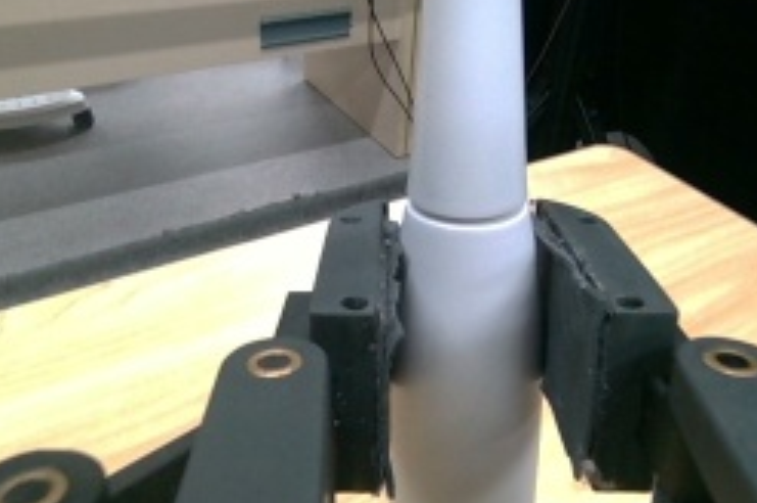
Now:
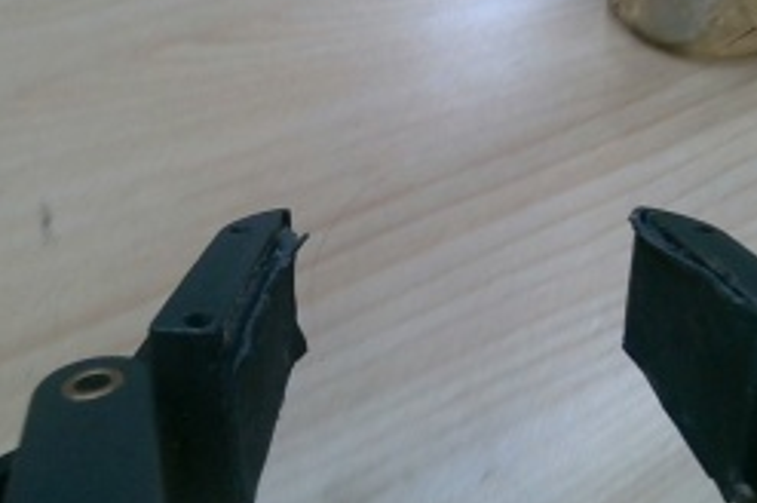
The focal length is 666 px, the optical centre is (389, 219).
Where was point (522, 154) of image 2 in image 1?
out of view
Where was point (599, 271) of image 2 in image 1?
out of view
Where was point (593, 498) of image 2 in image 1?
out of view
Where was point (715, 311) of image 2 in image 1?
on the gripper
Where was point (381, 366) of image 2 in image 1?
out of view
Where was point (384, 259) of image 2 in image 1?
out of view
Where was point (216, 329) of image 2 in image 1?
on the gripper
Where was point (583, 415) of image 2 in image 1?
out of view
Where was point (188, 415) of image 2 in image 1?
on the gripper
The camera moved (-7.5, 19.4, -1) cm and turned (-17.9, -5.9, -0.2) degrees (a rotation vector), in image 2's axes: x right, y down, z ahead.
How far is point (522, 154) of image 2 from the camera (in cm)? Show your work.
Same point in image 1: out of view, so can't triangulate
Depth: about 21.2 cm
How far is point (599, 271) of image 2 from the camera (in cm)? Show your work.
Same point in image 1: out of view, so can't triangulate
Depth: about 18.5 cm
